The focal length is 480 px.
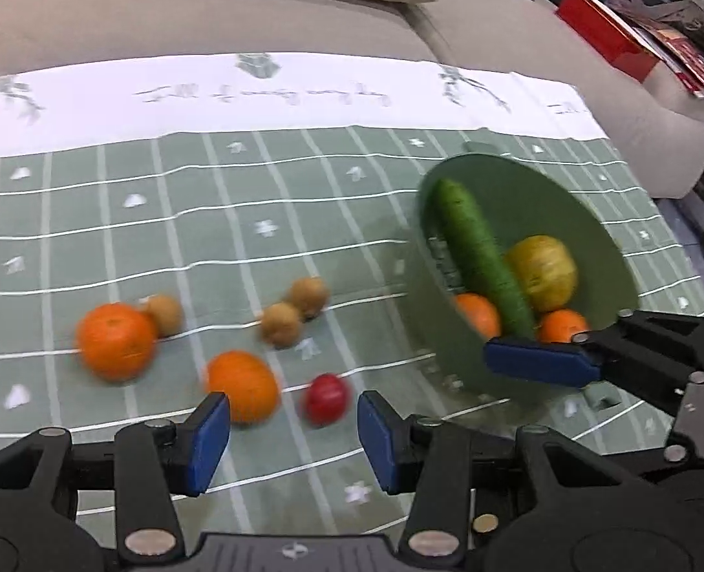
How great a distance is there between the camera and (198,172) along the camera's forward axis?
37.0 cm

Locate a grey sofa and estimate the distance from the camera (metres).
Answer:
[187,17], 0.514 metres

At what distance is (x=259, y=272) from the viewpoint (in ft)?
1.094

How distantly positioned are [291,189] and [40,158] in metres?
0.220

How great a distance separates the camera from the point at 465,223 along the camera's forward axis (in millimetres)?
336

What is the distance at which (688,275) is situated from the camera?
1.714 feet

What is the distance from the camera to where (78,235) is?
305 millimetres

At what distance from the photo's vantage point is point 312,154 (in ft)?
1.382

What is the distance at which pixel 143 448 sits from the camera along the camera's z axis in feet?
0.282

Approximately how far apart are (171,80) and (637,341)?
0.462m

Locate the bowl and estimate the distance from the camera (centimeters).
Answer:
(595, 244), 36.7 centimeters

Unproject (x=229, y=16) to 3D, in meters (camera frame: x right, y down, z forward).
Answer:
(-0.148, -0.349, 0.537)

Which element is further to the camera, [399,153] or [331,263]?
[399,153]

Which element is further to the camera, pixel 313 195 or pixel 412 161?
pixel 412 161

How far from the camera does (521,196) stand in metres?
0.382

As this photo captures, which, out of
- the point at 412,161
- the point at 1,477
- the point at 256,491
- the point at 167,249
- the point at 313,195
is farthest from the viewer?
the point at 412,161

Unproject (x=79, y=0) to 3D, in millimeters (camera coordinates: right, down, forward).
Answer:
(-354, -390, 489)

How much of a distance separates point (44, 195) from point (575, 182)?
568 millimetres

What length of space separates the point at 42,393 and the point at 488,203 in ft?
1.160
